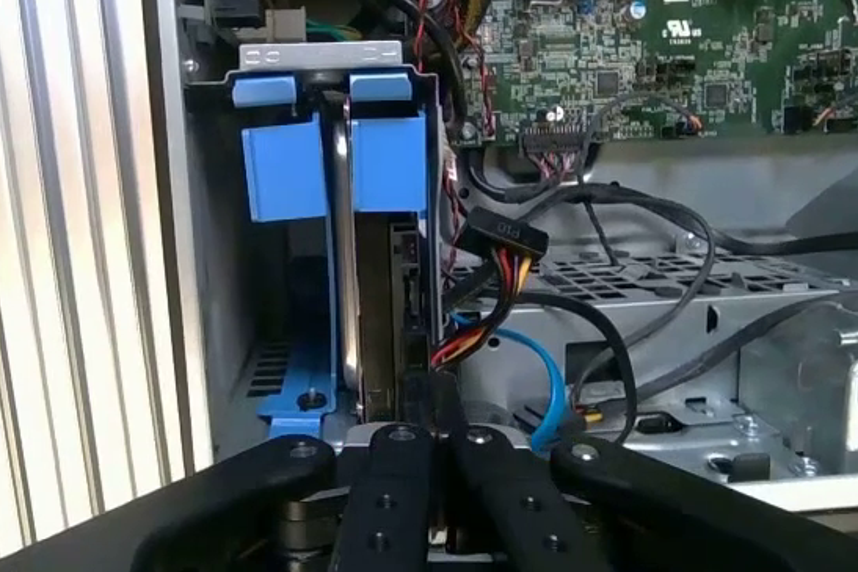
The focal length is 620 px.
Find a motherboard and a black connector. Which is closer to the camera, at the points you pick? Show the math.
Motherboard: pixel (752, 41), depth ≈ 31.7 cm
Black connector: pixel (487, 229), depth ≈ 17.3 cm
Depths: 17.3 < 31.7
Answer: black connector
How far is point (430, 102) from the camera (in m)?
0.18
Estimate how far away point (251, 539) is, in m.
0.10
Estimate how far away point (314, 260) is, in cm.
32.8
